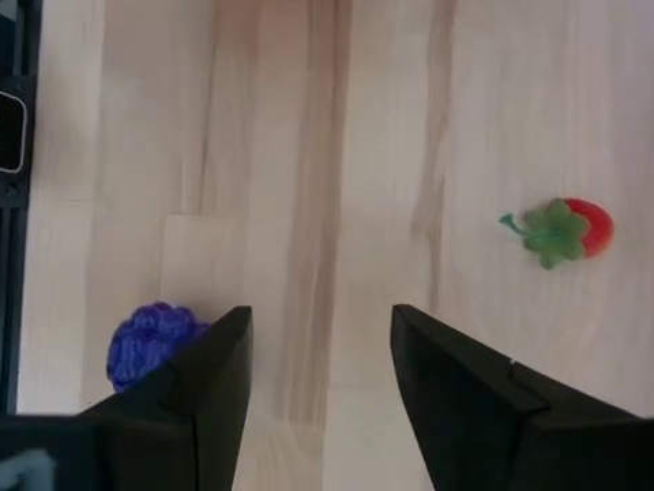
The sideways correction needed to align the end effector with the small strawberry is 104mm to the right.
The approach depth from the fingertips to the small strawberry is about 67mm.
